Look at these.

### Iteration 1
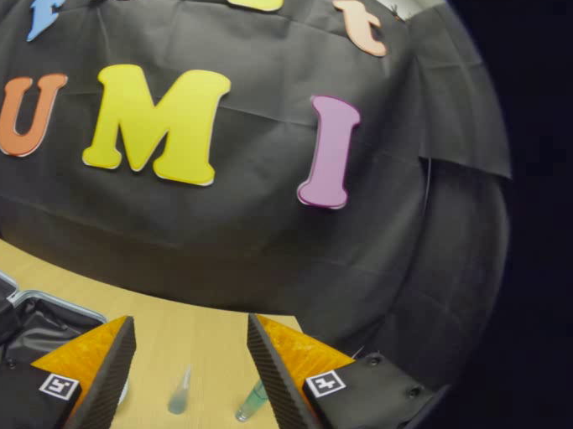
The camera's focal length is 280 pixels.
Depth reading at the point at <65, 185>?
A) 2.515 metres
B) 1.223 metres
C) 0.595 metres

C


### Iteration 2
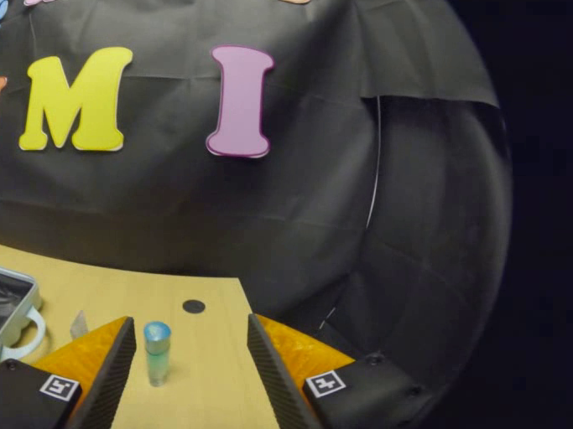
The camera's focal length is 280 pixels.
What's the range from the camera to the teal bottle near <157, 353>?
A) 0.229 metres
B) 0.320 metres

B

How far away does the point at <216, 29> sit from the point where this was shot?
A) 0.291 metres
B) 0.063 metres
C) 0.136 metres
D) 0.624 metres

D

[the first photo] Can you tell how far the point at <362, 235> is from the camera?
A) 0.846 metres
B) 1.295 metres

A

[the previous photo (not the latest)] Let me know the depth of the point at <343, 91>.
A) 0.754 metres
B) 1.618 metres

A

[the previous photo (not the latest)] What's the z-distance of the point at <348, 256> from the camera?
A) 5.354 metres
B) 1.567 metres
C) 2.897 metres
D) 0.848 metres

D

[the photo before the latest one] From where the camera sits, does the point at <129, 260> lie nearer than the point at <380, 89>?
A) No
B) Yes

B

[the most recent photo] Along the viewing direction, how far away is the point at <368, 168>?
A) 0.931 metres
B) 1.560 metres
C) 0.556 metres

A

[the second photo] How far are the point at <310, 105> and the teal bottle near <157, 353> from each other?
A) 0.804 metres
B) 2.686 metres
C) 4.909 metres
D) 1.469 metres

A

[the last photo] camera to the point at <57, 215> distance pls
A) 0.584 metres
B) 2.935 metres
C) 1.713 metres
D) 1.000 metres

A

